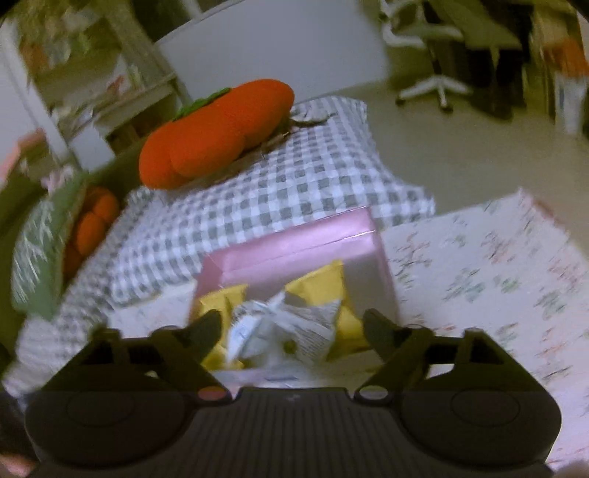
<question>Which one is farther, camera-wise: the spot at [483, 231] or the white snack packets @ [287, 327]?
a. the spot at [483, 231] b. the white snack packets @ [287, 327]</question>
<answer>a</answer>
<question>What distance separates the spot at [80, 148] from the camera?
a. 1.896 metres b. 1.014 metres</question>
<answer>b</answer>
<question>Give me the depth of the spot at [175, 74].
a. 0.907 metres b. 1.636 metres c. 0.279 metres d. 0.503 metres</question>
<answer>b</answer>
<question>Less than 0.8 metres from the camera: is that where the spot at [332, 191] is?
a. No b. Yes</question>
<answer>b</answer>
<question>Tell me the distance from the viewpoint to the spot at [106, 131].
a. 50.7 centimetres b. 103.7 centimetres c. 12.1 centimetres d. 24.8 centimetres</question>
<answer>b</answer>
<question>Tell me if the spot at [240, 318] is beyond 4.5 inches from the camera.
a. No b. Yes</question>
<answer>b</answer>
